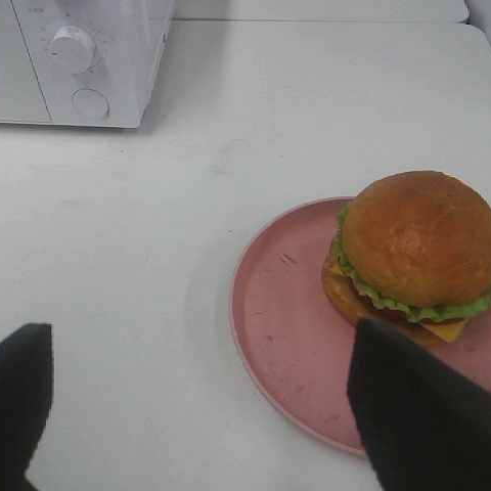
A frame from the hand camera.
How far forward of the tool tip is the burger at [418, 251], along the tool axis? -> 185 millimetres
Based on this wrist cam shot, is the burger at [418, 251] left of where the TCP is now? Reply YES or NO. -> NO
